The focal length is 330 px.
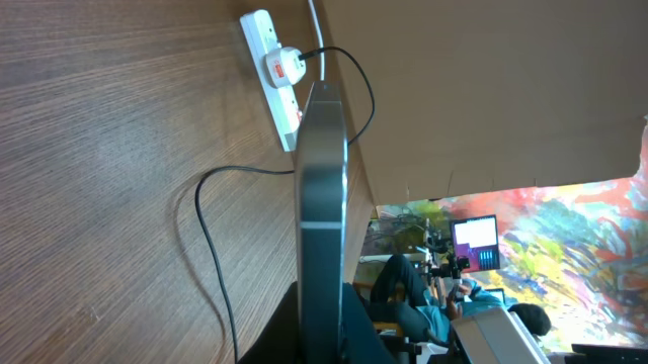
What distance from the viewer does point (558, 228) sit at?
2.374m

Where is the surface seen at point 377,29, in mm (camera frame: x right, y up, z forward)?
(125, 366, 779)

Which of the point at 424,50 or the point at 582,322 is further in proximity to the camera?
the point at 582,322

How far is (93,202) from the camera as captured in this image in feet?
0.785

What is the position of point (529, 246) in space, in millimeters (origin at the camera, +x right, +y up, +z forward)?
(1550, -478, 2467)

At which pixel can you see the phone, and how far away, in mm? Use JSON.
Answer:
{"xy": [323, 192], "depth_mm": 57}

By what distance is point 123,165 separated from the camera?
264 mm

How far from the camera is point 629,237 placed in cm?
226.6

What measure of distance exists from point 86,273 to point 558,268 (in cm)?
302.4

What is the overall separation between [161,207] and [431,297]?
192.6 cm

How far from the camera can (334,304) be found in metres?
0.065

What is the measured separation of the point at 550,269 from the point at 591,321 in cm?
55.7

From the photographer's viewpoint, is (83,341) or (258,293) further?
(258,293)

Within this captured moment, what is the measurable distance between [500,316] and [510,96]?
0.780m

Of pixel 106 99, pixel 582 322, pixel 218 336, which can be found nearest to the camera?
pixel 106 99

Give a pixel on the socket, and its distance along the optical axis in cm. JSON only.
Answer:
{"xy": [262, 33], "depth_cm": 45.7}

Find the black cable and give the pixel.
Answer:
(212, 250)

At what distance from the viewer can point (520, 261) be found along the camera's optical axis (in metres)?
2.520

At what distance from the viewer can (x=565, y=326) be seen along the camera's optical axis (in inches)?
102.77

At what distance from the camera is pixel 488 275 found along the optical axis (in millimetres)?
2635
